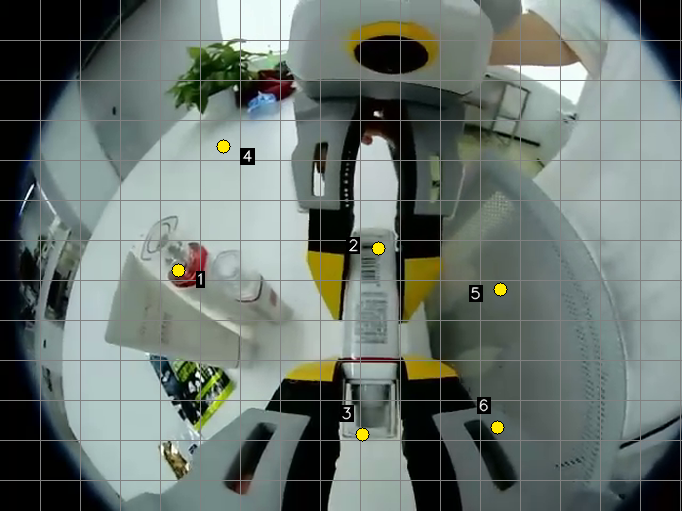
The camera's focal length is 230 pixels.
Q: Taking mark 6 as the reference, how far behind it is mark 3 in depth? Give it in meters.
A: approx. 0.041 m
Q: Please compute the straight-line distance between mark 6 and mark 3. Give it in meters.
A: approx. 0.067 m
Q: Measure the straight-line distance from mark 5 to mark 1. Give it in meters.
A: approx. 0.304 m
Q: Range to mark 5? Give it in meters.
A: approx. 0.208 m
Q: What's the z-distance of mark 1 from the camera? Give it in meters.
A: approx. 0.136 m
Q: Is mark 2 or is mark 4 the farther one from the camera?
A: mark 4
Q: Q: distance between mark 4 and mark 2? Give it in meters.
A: approx. 0.636 m
